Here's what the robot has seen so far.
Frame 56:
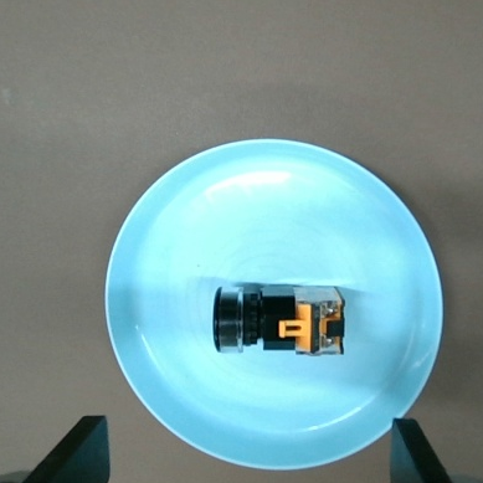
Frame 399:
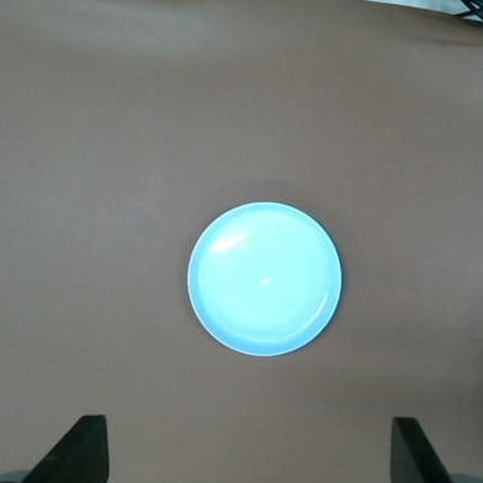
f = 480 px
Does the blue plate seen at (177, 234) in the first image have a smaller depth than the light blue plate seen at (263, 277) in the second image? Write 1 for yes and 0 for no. 1
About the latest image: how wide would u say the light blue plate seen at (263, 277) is 18.9 cm.
